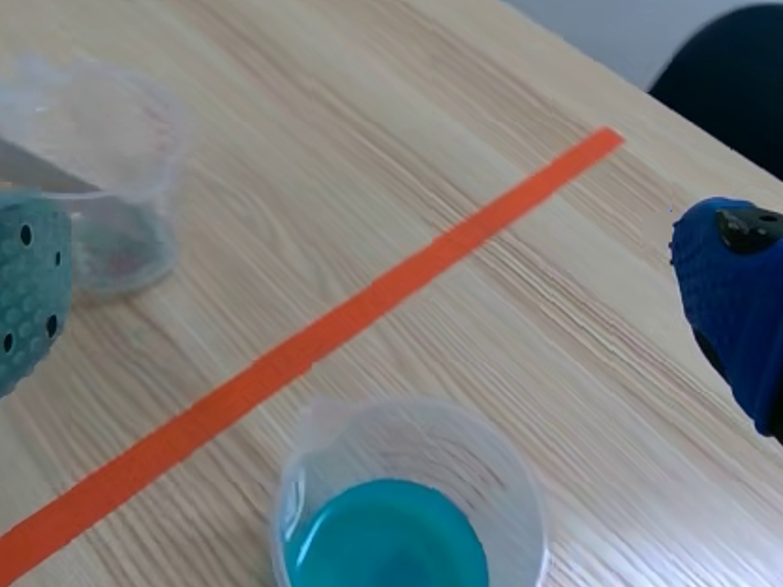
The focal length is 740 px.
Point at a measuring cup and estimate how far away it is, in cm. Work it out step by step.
Position in the image: (104, 122)
Opposite edges: (54, 66), (170, 269)
Apparent size = √((170 − 54)² + (269 − 66)²) = 234 px
Physical size ≈ 11.8 cm
Distance = focal length × physical size ÷ apparent size = 740 × 11.8 ÷ 234 = 37.3 cm
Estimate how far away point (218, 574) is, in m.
0.30
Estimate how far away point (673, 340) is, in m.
0.42
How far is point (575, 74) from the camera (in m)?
0.58
